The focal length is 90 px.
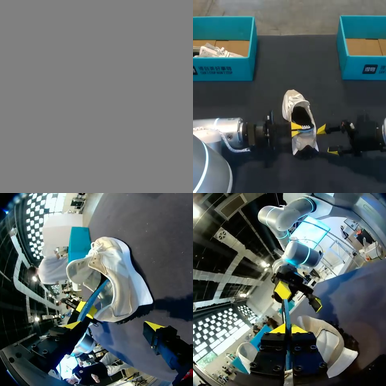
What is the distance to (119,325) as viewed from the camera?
0.983 ft

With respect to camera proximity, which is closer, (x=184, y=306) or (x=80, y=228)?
(x=184, y=306)

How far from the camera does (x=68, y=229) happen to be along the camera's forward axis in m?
4.364

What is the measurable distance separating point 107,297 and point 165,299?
0.132 m

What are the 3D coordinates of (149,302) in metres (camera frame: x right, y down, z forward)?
(0.111, 0.029, 0.153)

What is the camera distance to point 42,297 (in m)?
6.627

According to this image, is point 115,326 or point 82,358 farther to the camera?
point 82,358

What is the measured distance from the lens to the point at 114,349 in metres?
0.377

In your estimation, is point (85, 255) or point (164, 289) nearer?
point (164, 289)

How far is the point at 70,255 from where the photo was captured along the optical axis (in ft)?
1.530

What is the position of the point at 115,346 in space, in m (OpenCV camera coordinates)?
(0.084, 0.302, 0.364)

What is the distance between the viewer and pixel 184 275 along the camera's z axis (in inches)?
3.15

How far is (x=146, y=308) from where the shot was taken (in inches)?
6.73

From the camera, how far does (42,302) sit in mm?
6549

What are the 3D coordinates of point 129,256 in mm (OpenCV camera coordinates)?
(81, -84, 190)

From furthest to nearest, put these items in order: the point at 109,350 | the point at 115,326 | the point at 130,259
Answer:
the point at 109,350
the point at 115,326
the point at 130,259

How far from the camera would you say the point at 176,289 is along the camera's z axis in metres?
0.098

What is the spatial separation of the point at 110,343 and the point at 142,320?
326mm

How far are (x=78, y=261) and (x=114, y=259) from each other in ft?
0.253

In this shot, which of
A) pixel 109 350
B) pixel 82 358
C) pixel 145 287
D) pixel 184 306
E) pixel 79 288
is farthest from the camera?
pixel 82 358

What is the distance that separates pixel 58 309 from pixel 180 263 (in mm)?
7853

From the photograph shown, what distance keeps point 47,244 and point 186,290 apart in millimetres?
6872

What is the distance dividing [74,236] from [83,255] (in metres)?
0.168
